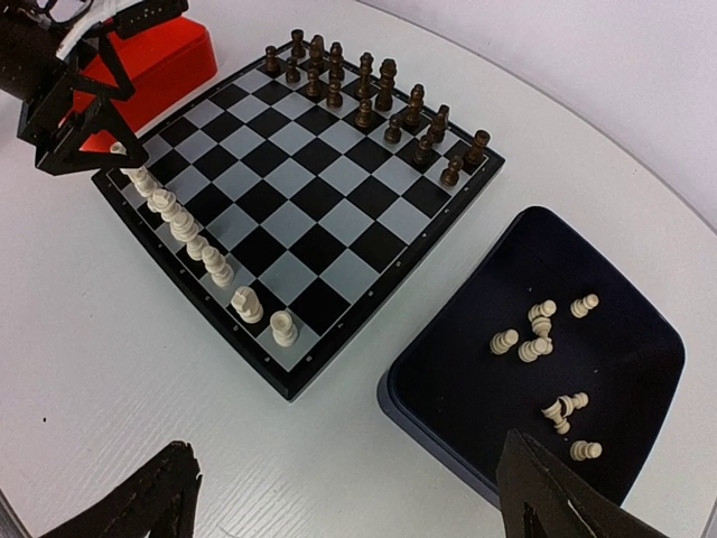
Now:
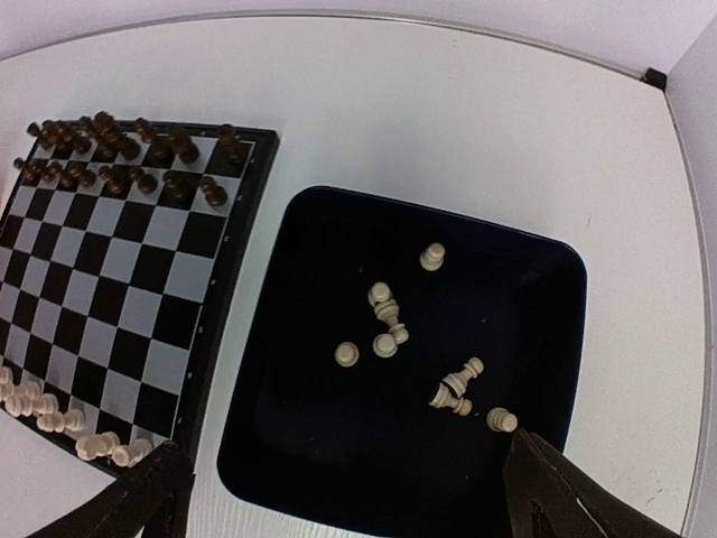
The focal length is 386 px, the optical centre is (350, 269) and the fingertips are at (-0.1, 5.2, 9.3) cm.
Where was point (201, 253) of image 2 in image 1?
[421, 209]
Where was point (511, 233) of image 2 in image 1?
[648, 310]
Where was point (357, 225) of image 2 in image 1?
[544, 256]
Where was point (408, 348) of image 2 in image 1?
[542, 362]
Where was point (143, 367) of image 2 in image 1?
[327, 266]
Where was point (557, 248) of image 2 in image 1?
[670, 337]
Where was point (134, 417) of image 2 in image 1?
[293, 302]
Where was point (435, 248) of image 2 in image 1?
[594, 297]
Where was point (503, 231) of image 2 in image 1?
[644, 306]
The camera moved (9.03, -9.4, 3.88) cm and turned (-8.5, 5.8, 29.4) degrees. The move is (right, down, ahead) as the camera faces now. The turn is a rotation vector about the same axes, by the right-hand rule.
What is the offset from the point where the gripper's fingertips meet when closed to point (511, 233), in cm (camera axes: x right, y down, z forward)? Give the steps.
Match in image 1: (648, 310)
Lens distortion: too large to triangulate
Depth ≈ 21.0 cm
Right of the camera ≈ 9.3 cm
Down from the camera ≈ -2.1 cm
Offset = (right, down, depth) - fingertips = (9.3, -2.1, 21.0) - (-0.1, 5.2, 9.3) = (9.4, -7.3, 11.7) cm
Would closing now pinch that exact spot? no
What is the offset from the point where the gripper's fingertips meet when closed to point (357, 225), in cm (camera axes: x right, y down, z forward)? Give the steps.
Match in image 1: (544, 256)
Lens distortion: too large to triangulate
Depth ≈ 25.7 cm
Right of the camera = (x - centre x) × depth / focal length = (357 - 350) × 25.7 / 386 = 0.5 cm
Down from the camera = (y - centre y) × depth / focal length = (225 - 269) × 25.7 / 386 = -2.9 cm
Offset = (right, down, depth) - fingertips = (0.5, -2.9, 25.7) - (-0.1, 5.2, 9.3) = (0.6, -8.1, 16.4) cm
Would closing now pinch that exact spot? no
